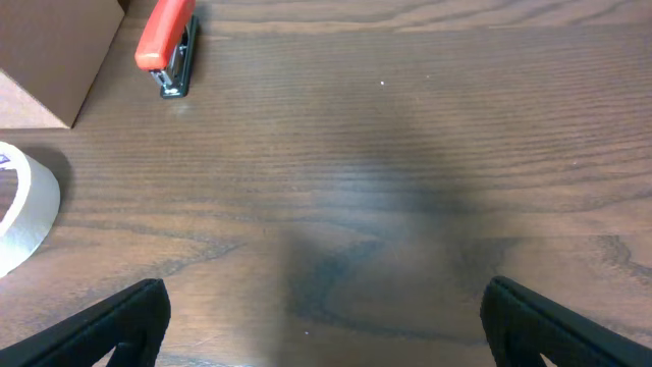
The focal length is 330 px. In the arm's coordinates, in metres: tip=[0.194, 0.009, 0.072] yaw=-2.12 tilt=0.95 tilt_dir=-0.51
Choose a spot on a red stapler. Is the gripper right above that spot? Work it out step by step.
Red stapler: at (164, 51)
Where the gripper would land: (331, 333)
Error right in the image ≈ -0.112 m
Error up in the image ≈ 0.169 m
Image right, in the arm's axes = (cos(yaw), sin(yaw)) = (cos(-2.12), sin(-2.12)) = (-0.522, -0.853)
Image up, in the arm's axes = (-sin(yaw), cos(yaw)) = (0.853, -0.522)
Move = error right · image right + error up · image up = -0.112 · (-0.522, -0.853) + 0.169 · (0.853, -0.522) = (0.203, 0.007) m
Goal = tip + move = (0.194, 0.009) + (0.203, 0.007) = (0.397, 0.016) m
Distance to move = √(0.203² + 0.007²) = 0.203 m
Lined up (within 0.02 m)? 0.203 ≥ 0.02, so no
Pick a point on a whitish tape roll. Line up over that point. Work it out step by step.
Whitish tape roll: at (25, 224)
Where the gripper would land: (331, 333)
Error right in the image ≈ -0.175 m
Error up in the image ≈ 0.054 m
Image right, in the arm's axes = (cos(yaw), sin(yaw)) = (cos(-2.12), sin(-2.12)) = (-0.522, -0.853)
Image up, in the arm's axes = (-sin(yaw), cos(yaw)) = (0.853, -0.522)
Move = error right · image right + error up · image up = -0.175 · (-0.522, -0.853) + 0.054 · (0.853, -0.522) = (0.137, 0.121) m
Goal = tip + move = (0.194, 0.009) + (0.137, 0.121) = (0.331, 0.130) m
Distance to move = √(0.137² + 0.121²) = 0.183 m
Lined up before moving (within 0.02 m)? 0.183 ≥ 0.02, so no
